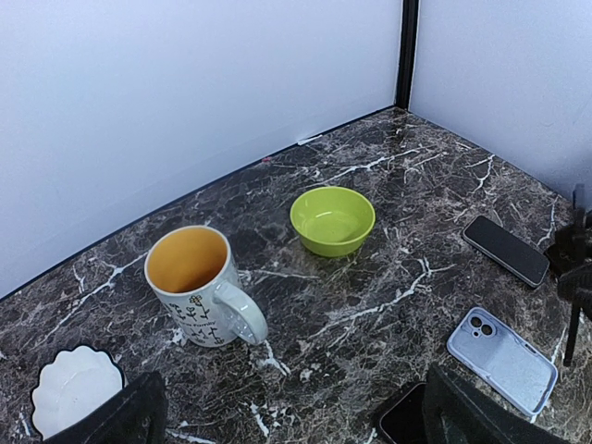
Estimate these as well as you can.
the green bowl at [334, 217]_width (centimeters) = 11
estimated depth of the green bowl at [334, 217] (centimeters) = 47
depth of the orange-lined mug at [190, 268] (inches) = 14
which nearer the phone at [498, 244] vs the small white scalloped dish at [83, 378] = small white scalloped dish
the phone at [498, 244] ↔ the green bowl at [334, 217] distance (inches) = 10
